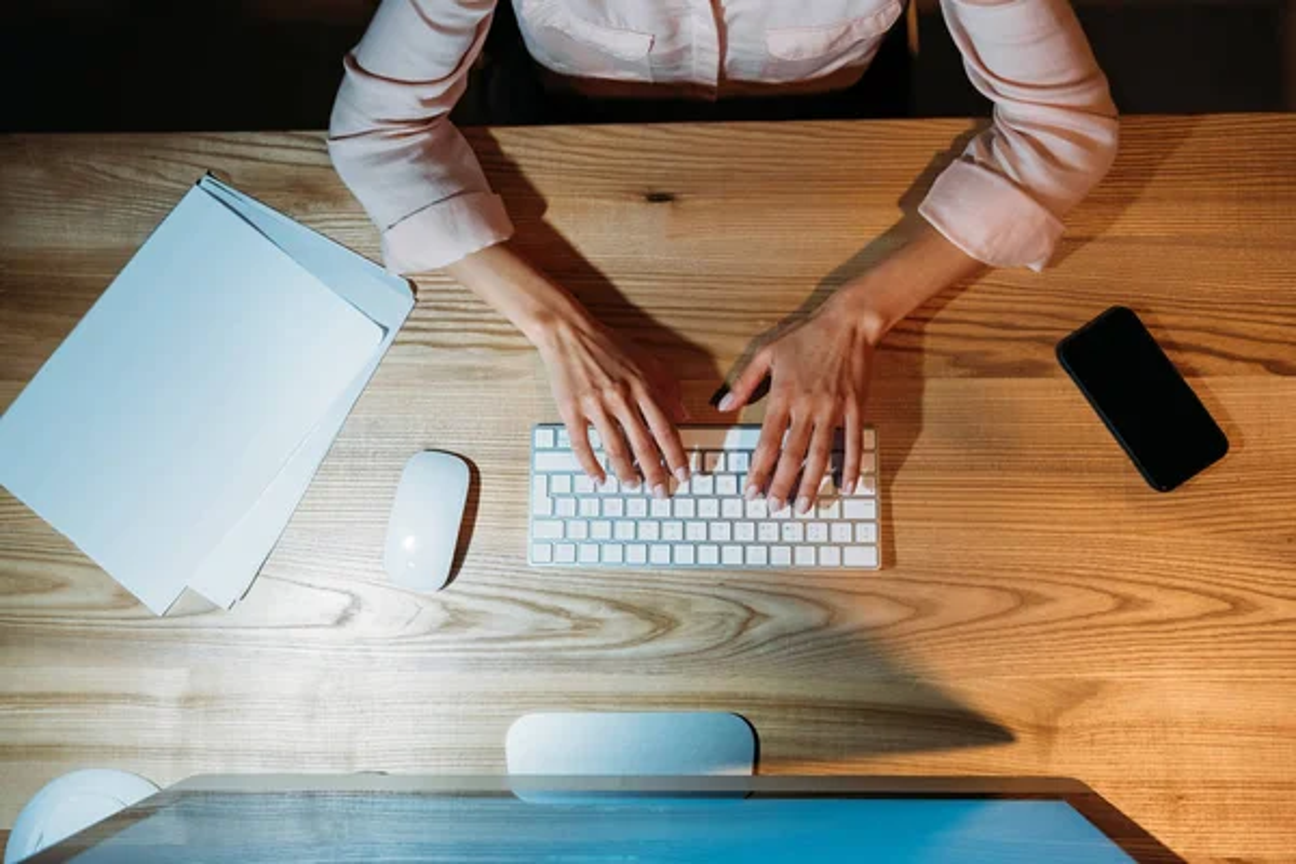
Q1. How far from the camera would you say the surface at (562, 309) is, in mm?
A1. 970

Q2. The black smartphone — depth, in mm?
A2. 952

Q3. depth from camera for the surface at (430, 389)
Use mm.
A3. 983

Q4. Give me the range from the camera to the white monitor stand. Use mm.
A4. 934

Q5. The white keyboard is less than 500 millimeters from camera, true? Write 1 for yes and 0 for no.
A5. 0

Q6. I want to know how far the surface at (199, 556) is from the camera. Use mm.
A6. 964

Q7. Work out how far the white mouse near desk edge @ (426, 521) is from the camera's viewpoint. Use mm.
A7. 948

